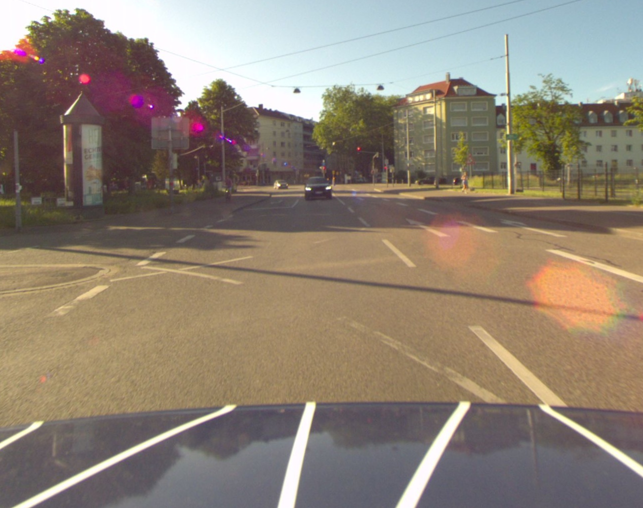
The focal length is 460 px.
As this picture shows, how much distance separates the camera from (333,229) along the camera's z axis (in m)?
14.0

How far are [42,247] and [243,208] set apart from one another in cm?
1426

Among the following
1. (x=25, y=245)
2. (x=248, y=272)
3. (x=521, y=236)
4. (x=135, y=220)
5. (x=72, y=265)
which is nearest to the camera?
(x=248, y=272)

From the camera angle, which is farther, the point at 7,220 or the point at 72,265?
the point at 7,220

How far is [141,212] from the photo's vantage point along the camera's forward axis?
73.3 ft

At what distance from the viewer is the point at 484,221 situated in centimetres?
1608

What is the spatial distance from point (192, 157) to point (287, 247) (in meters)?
51.2

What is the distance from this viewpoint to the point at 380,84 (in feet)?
105

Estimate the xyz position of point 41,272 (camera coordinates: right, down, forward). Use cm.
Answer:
(-540, 31, 882)

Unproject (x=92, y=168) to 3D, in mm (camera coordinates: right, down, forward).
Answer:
(-9653, -3613, 18531)

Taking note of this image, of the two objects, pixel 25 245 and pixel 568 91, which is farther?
pixel 568 91

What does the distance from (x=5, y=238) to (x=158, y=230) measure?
489 cm

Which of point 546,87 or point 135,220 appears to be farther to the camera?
point 546,87

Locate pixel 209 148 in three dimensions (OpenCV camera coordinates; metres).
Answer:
(-14.50, -13.58, 56.77)

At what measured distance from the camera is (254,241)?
11876 mm

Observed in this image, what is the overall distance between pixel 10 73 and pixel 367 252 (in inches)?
1259

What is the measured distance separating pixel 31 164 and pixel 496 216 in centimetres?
2649

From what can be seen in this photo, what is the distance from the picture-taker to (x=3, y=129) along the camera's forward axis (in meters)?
28.8

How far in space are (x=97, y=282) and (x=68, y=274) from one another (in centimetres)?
114

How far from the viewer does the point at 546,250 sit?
10.1m

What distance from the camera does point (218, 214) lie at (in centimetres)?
2283

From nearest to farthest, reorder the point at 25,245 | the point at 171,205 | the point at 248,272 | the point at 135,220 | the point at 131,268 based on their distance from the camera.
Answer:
the point at 248,272 → the point at 131,268 → the point at 25,245 → the point at 135,220 → the point at 171,205

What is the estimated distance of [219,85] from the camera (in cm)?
5928
